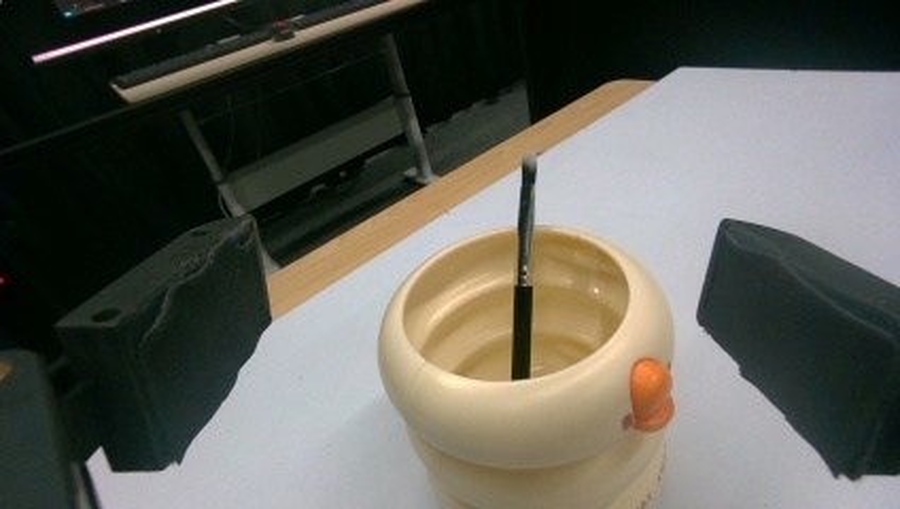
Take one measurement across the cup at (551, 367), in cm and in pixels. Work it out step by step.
True size ~ 8.8 cm
Endpoints: (381, 367), (667, 367)
Apparent size = 667 - 381 = 286 px
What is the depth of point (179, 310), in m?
0.068
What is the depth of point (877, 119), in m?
0.387
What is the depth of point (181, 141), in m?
1.395
